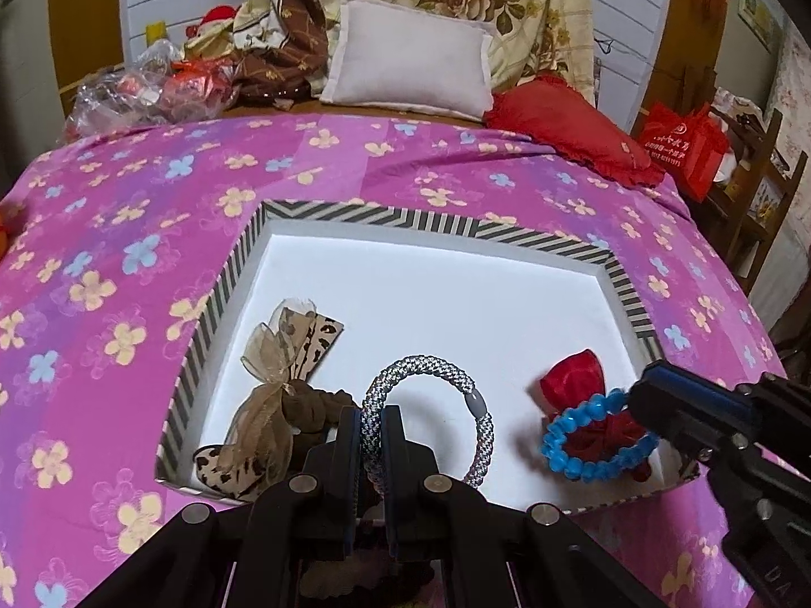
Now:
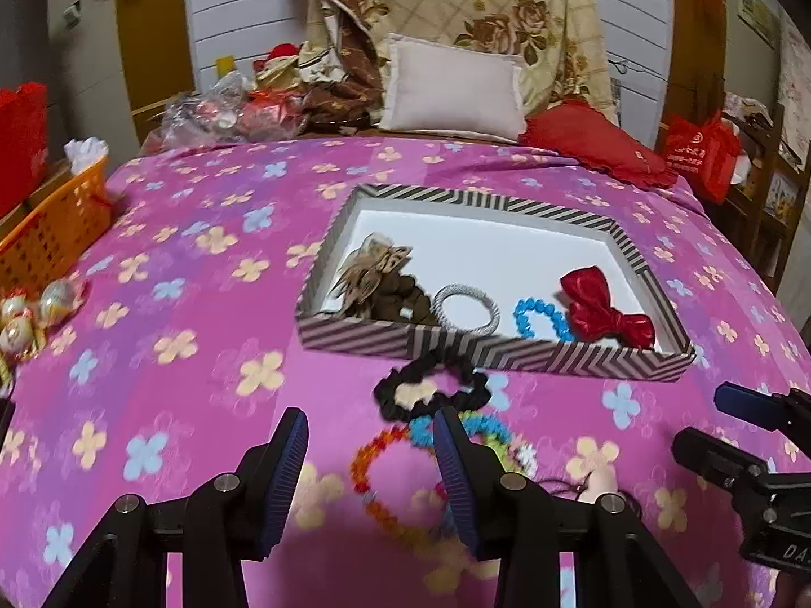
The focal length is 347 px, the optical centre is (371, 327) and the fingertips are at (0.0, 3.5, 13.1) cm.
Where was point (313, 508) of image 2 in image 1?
out of view
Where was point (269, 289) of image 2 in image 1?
[141, 385]
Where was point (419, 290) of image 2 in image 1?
[345, 422]
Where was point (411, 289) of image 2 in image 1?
[338, 422]
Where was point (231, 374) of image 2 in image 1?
[110, 519]
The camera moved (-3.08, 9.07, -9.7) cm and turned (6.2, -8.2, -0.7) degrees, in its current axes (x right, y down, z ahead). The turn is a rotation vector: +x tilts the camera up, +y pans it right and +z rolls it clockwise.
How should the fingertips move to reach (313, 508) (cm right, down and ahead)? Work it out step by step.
In image 1: out of view, so can't triangulate
Depth ≈ 17.3 cm
Right of the camera ≈ -3.3 cm
Down from the camera ≈ 10.1 cm
From the fingertips = (right, down, depth) - fingertips = (-3.3, 10.1, 17.3) - (0.0, 3.5, 13.1) = (-3.3, 6.6, 4.2) cm
If I closed now, would that point be between the fingertips? no
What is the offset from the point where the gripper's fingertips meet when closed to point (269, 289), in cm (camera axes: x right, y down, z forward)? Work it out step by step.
In image 1: (141, 385)
Lens distortion: noticeable, but triangulation still works here
Without the rotation = (141, 385) rotated by (-6.2, 8.2, 0.7) degrees = (202, 416)
Shift in y = 416 - 289 = 127 px
Pixels from centre = 416 - 327 = 89 px
Depth = (focal length * move down - pixels from centre * move ahead) / shift = (347 * 9.07 - 89 * (-9.7)) / 127 = (3147.29 - (-863.3)) / 127 = 4010.59 / 127 = 31.6 cm
Right of the camera ≈ -9.6 cm
Down from the camera ≈ -3.5 cm
From the fingertips = (right, down, depth) - fingertips = (-9.6, -3.5, 31.6) - (0.0, 3.5, 13.1) = (-9.6, -7.0, 18.5) cm
If I closed now, would that point be between the fingertips? no
